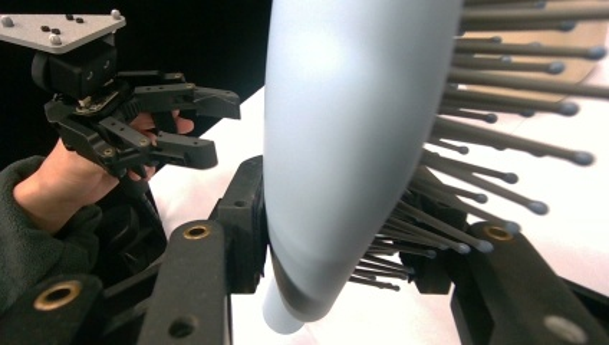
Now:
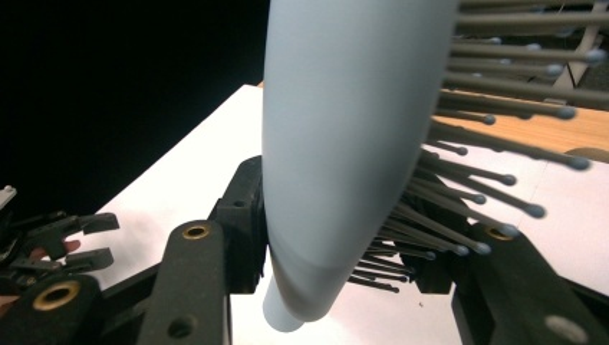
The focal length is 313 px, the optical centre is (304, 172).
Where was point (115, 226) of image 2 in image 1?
[238, 119]
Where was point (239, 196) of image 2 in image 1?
on the gripper
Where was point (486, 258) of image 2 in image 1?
on the gripper
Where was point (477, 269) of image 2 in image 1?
on the gripper
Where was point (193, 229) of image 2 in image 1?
on the gripper
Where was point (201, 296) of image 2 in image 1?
on the gripper
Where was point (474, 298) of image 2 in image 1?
on the gripper
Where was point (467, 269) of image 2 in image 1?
on the gripper
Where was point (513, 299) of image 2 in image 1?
on the gripper
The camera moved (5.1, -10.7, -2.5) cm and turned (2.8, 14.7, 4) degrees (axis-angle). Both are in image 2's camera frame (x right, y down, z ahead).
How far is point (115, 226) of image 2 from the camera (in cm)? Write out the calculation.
In image 1: (238, 119)
Lens distortion: small
Without the rotation = (238, 119) rotated by (-2.8, -14.7, -4) degrees = (145, 139)
Shift in y = 139 - 226 = -87 px
Pixels from centre = 139 - 172 = -33 px
Depth = (focal length × move down - pixels from centre × move ahead) / shift = (313 × (-10.7) - (-33) × (-2.5)) / (-87) = (-3349.1 - 82.5) / (-87) = -3431.6 / (-87) = 39.4 cm
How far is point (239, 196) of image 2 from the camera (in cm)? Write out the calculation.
In image 1: it moves with the camera, so can't triangulate
Depth ≈ 8.3 cm
